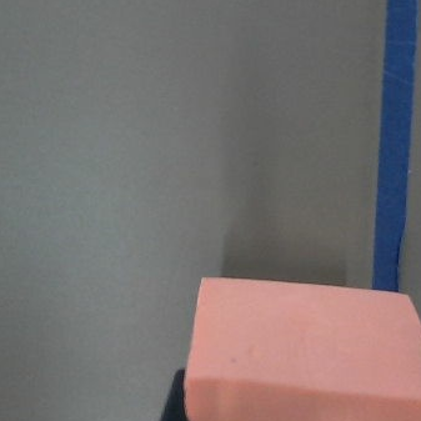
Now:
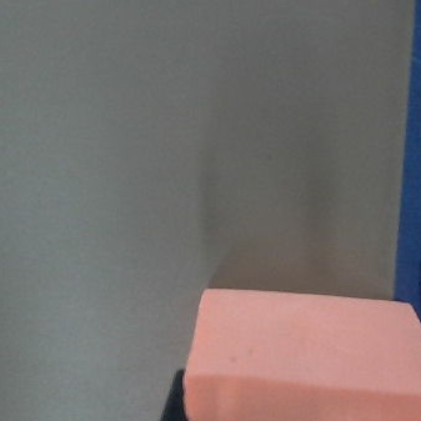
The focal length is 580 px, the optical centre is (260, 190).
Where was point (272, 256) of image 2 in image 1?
[260, 254]
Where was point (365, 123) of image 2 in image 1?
[343, 130]
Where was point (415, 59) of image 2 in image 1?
[387, 72]
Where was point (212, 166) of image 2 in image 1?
[204, 171]
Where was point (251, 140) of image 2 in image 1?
[239, 147]
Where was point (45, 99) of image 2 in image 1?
[51, 112]
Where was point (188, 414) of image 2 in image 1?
on the gripper
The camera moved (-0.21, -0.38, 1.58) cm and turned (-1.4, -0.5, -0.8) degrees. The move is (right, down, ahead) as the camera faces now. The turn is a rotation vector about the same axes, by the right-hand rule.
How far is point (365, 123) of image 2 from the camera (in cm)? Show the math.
In image 1: (343, 130)
Lens distortion: small
Corrected for the turn = (343, 130) rotated by (1.4, 0.5, 0.8) degrees = (349, 117)
Disparity in x = 349 − 365 = -16 px
Pixels from centre = 349 − 260 = 89 px
Depth = (focal length × move right − pixels from centre × move ahead) ÷ disparity = (580 × (-0.21) − 89 × 1.58) ÷ (-16) = (-121.8 − 140.62) ÷ (-16) = -262.42 ÷ (-16) = 16.4 cm
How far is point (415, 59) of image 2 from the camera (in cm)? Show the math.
In image 1: (387, 72)
Lens distortion: small
Corrected for the turn = (387, 72) rotated by (1.4, 0.5, 0.8) degrees = (395, 59)
Disparity in x = 395 − 415 = -20 px
Pixels from centre = 395 − 260 = 135 px
Depth = (focal length × move right − pixels from centre × move ahead) ÷ disparity = (580 × (-0.21) − 135 × 1.58) ÷ (-20) = (-121.8 − 213.3) ÷ (-20) = -335.1 ÷ (-20) = 16.8 cm
